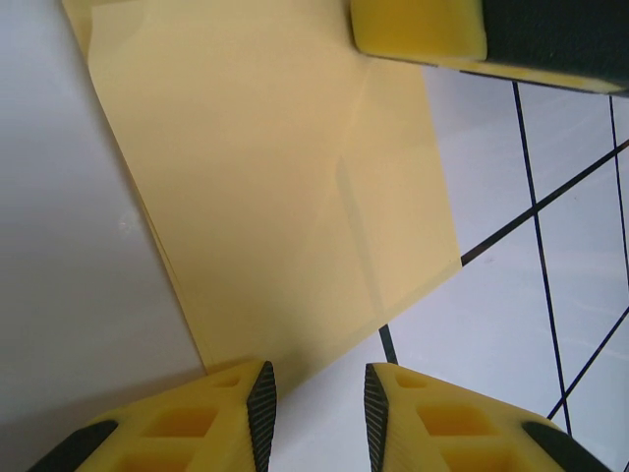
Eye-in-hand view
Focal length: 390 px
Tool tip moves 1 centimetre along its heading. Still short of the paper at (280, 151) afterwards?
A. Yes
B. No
A.
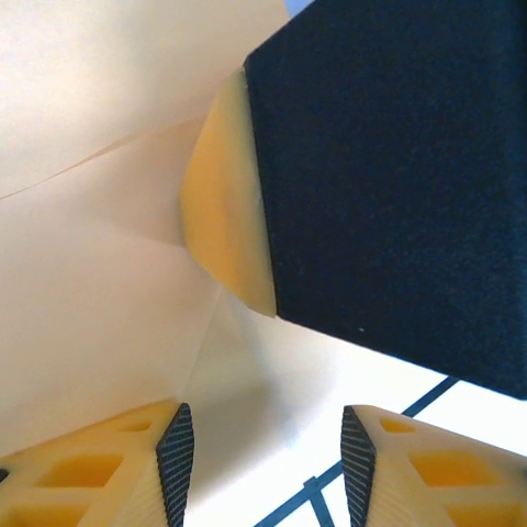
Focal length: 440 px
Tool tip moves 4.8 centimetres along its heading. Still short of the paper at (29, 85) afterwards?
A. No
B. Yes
A.
